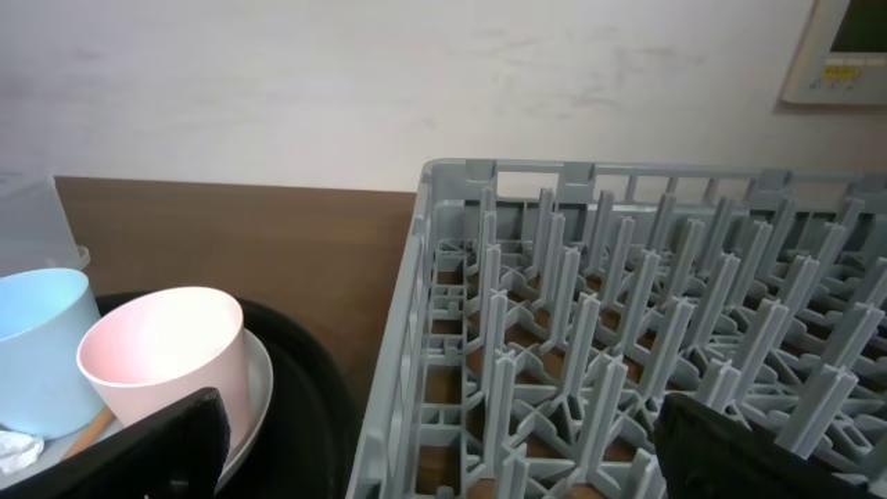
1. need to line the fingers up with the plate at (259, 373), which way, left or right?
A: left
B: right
A: left
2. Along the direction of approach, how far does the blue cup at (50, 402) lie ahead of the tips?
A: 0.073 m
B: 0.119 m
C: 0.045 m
B: 0.119 m
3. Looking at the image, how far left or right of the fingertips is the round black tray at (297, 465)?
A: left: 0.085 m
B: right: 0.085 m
A: left: 0.085 m
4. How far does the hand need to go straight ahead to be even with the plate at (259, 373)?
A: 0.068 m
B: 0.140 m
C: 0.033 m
B: 0.140 m
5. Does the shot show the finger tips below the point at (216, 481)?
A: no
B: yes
A: no
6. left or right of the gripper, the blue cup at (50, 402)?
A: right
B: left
B: left
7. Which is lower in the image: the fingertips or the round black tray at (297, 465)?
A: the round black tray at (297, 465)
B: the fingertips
A: the round black tray at (297, 465)
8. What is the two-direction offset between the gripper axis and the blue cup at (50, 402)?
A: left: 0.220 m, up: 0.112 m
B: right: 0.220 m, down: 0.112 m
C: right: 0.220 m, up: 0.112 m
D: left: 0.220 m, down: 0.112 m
D: left: 0.220 m, down: 0.112 m
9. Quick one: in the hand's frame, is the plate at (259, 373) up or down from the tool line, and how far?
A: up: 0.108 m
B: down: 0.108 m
B: down: 0.108 m
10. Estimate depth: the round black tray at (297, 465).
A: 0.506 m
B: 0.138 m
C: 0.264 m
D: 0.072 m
C: 0.264 m
